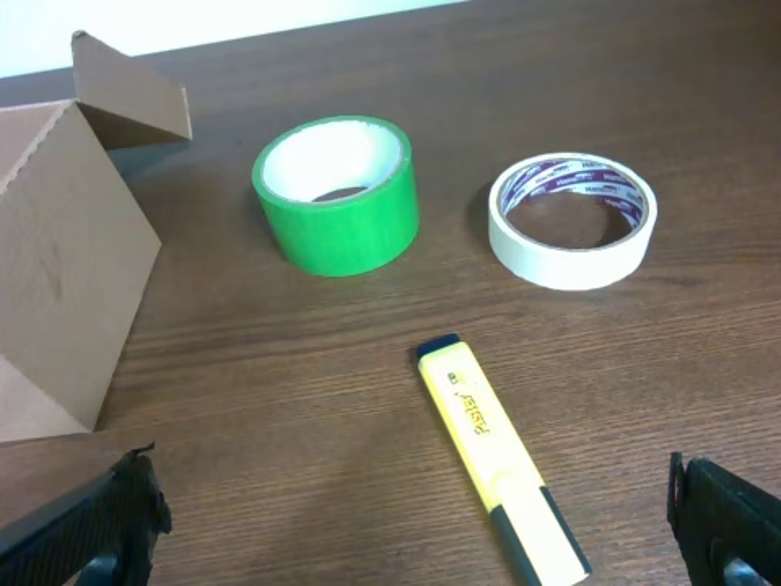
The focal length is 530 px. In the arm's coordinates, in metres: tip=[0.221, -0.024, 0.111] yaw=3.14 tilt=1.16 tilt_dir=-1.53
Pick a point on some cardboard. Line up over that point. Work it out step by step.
Cardboard: at (31, 243)
Spot straight below the gripper: below the picture
Gap right in the picture ~ -0.171 m
Gap up in the picture ~ 0.126 m
Picture right, in the arm's axes = (cos(yaw), sin(yaw)) = (cos(3.14), sin(3.14)) = (-1.000, 0.002)
Picture up, in the arm's axes = (-sin(yaw), cos(yaw)) = (-0.002, -1.000)
Move = gap right * picture right + gap up * picture up = -0.171 * (-1.000, 0.002) + 0.126 * (-0.002, -1.000) = (0.171, -0.126) m
Target = tip + move = (0.221, -0.024) + (0.171, -0.126) = (0.392, -0.150) m
Length of the move = sqrt(0.171**2 + (-0.126)**2) = 0.212 m
Lined up before moving (within 0.02 m)? 0.212 >= 0.02, so no
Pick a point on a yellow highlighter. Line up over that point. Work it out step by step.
Yellow highlighter: at (545, 552)
Spot straight below the gripper: below the picture
Gap right in the picture ~ 0.035 m
Gap up in the picture ~ 0.018 m
Picture right, in the arm's axes = (cos(yaw), sin(yaw)) = (cos(3.14), sin(3.14)) = (-1.000, 0.002)
Picture up, in the arm's axes = (-sin(yaw), cos(yaw)) = (-0.002, -1.000)
Move = gap right * picture right + gap up * picture up = 0.035 * (-1.000, 0.002) + 0.018 * (-0.002, -1.000) = (-0.035, -0.018) m
Target = tip + move = (0.221, -0.024) + (-0.035, -0.018) = (0.186, -0.042) m
Length of the move = sqrt((-0.035)**2 + (-0.018)**2) = 0.039 m
Lined up before moving (within 0.02 m)? 0.039 >= 0.02, so no
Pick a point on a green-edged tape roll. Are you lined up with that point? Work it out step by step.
Green-edged tape roll: at (344, 235)
Spot straight below the gripper: below the picture
Gap right in the picture ~ -0.050 m
Gap up in the picture ~ 0.172 m
Picture right, in the arm's axes = (cos(yaw), sin(yaw)) = (cos(3.14), sin(3.14)) = (-1.000, 0.002)
Picture up, in the arm's axes = (-sin(yaw), cos(yaw)) = (-0.002, -1.000)
Move = gap right * picture right + gap up * picture up = -0.050 * (-1.000, 0.002) + 0.172 * (-0.002, -1.000) = (0.050, -0.172) m
Target = tip + move = (0.221, -0.024) + (0.050, -0.172) = (0.271, -0.196) m
Length of the move = sqrt(0.050**2 + (-0.172)**2) = 0.179 m
Lined up (within 0.02 m)? 0.179 >= 0.02, so no
